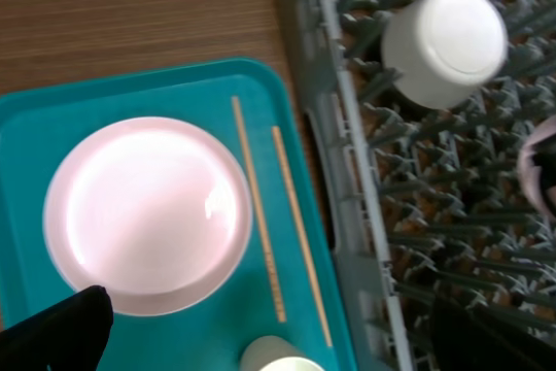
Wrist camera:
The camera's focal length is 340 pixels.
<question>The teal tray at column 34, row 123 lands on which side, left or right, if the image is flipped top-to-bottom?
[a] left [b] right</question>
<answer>[a]</answer>
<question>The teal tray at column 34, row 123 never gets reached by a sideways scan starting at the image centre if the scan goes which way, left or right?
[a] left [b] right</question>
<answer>[b]</answer>
